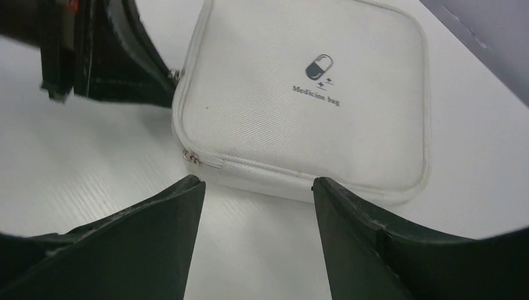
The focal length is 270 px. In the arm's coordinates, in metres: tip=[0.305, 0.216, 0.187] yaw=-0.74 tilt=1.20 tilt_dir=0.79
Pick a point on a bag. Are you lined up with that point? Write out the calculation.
Bag: pixel (300, 102)
Spot straight below the gripper: (244, 215)
Error right in the picture ≈ 0.047 m
Error up in the picture ≈ 0.100 m
Picture right, in the arm's axes = (cos(yaw), sin(yaw)) = (cos(-0.74), sin(-0.74)) = (0.738, -0.674)
Picture up, in the arm's axes = (-sin(yaw), cos(yaw)) = (0.674, 0.738)
Move = error right × picture right + error up × picture up = 0.047 × (0.738, -0.674) + 0.100 × (0.674, 0.738) = (0.102, 0.042) m
Target = tip + move = (0.305, 0.216) + (0.102, 0.042) = (0.407, 0.258) m
Length of the move = √(0.102² + 0.042²) = 0.110 m
Lined up (within 0.02 m)? 0.110 ≥ 0.02, so no
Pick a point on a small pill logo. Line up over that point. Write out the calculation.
Small pill logo: pixel (320, 65)
Spot straight below the gripper: (244, 215)
Error right in the picture ≈ 0.070 m
Error up in the picture ≈ 0.143 m
Picture right, in the arm's axes = (cos(yaw), sin(yaw)) = (cos(-0.74), sin(-0.74)) = (0.738, -0.674)
Picture up, in the arm's axes = (-sin(yaw), cos(yaw)) = (0.674, 0.738)
Move = error right × picture right + error up × picture up = 0.070 × (0.738, -0.674) + 0.143 × (0.674, 0.738) = (0.148, 0.058) m
Target = tip + move = (0.305, 0.216) + (0.148, 0.058) = (0.453, 0.274) m
Length of the move = √(0.148² + 0.058²) = 0.159 m
Lined up before the move (within 0.02 m)? 0.159 ≥ 0.02, so no
